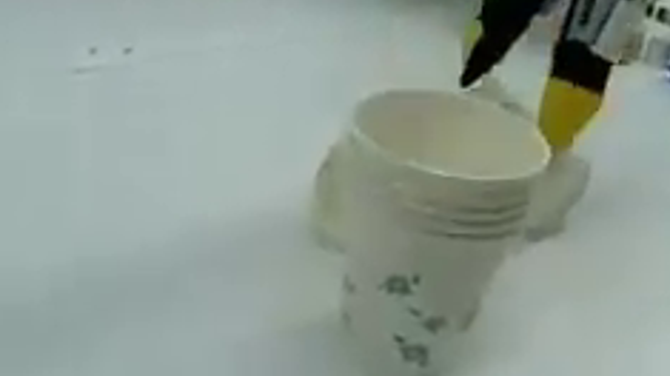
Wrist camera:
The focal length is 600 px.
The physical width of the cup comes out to 6.2 centimeters.
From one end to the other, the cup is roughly 11.4 centimeters.
